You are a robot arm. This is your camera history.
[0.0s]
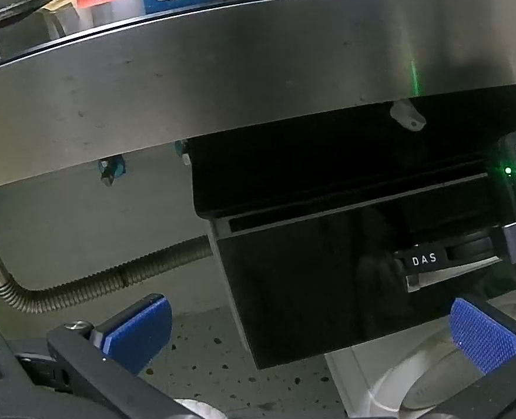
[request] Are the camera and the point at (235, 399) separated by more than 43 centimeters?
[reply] Yes.
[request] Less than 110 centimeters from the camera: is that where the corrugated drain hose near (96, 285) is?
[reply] Yes.
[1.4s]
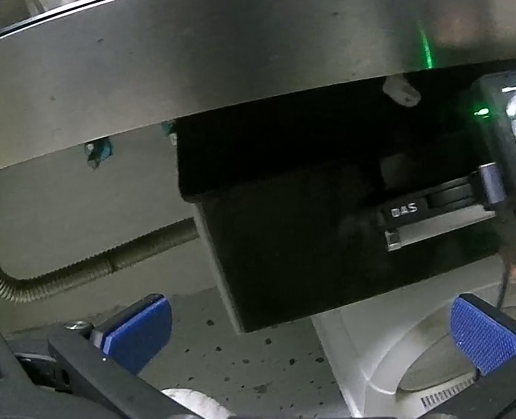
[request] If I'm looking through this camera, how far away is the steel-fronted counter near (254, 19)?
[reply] Roughly 19.7 centimeters.
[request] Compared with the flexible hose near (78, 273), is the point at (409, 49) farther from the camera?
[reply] No.
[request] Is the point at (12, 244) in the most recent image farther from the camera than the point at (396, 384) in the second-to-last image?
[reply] Yes.
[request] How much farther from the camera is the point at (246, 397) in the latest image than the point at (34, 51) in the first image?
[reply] 61.7 centimeters.
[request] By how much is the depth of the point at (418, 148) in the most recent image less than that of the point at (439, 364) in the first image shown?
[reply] 15.7 centimeters.
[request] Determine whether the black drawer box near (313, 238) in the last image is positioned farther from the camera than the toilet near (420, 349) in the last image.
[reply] No.
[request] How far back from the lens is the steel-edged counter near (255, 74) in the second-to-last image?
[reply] Roughly 22.6 centimeters.
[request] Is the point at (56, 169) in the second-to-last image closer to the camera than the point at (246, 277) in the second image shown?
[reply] Yes.
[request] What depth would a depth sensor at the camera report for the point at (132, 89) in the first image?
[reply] Roughly 22.0 centimeters.
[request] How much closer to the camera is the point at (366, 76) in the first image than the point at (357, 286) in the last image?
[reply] 20.2 centimeters.
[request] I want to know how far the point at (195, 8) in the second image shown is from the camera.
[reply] Roughly 18.8 centimeters.
